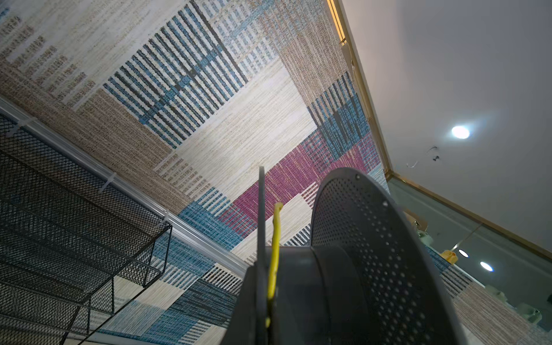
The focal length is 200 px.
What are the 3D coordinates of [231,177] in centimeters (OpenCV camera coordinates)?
(-11.8, 1.2, 50.1)

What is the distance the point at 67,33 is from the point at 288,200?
0.568 meters

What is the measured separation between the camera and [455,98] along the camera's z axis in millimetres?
1594

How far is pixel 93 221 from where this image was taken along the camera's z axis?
390 millimetres

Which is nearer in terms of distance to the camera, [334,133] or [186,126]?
[186,126]

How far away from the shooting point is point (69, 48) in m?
0.288

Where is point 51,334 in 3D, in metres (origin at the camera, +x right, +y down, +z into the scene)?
(-0.511, 0.345, 0.426)

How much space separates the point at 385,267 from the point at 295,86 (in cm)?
42.4

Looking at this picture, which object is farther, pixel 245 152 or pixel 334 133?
pixel 334 133

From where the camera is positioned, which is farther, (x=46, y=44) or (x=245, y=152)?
(x=245, y=152)

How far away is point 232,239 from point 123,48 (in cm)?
50.2

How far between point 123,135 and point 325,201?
40.8 centimetres

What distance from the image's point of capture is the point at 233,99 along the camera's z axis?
1.368ft

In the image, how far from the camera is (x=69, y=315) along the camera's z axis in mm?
436

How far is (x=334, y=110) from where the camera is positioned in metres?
0.525

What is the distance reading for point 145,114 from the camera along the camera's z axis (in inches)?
14.47

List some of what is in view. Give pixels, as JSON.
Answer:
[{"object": "yellow cable", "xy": [277, 232]}]

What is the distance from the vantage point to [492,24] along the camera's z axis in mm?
1169
